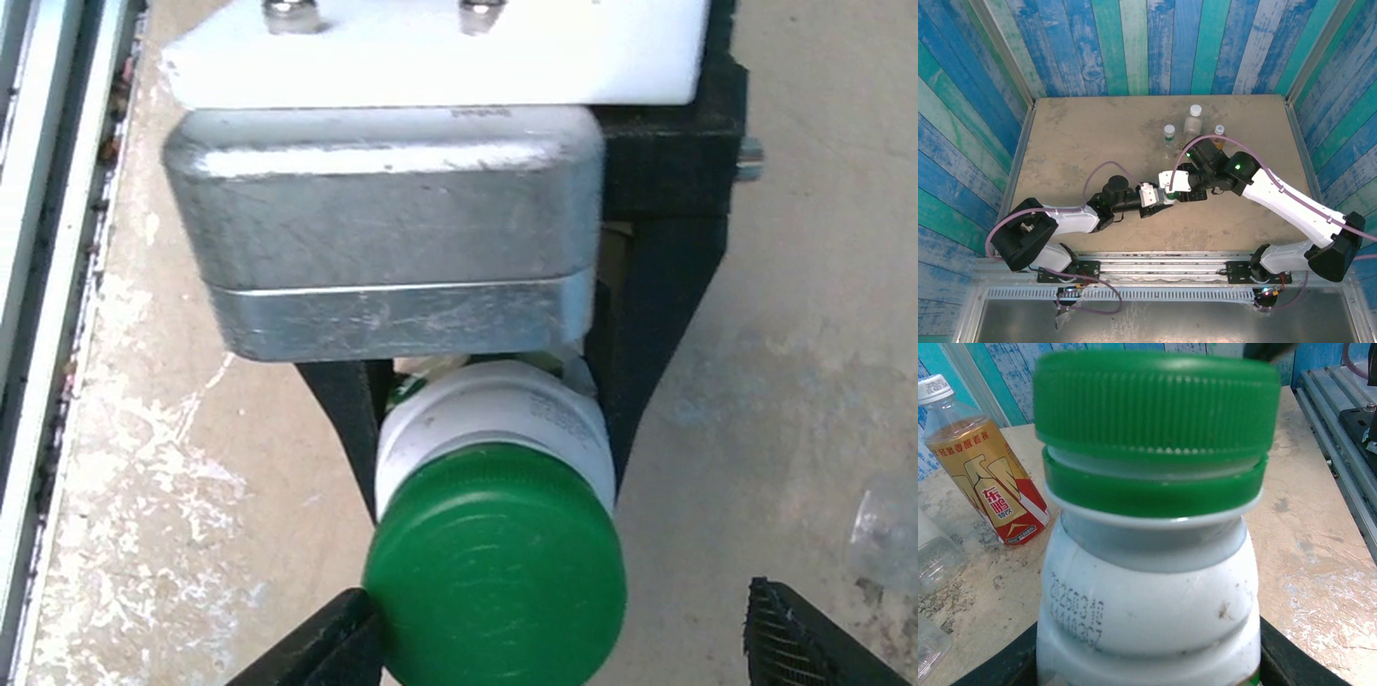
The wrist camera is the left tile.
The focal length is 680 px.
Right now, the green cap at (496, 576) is 12 millimetres from the gripper tips.
